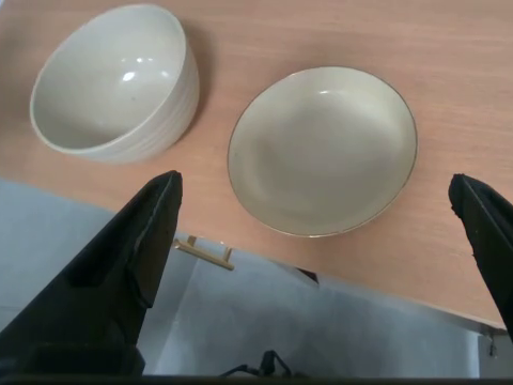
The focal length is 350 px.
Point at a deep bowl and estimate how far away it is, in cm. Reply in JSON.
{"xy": [113, 81], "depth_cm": 33.2}
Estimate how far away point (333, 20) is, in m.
0.30
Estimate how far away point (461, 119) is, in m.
0.24
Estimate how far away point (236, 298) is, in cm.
103.5
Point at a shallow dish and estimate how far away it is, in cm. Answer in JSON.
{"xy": [324, 150], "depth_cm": 26.1}
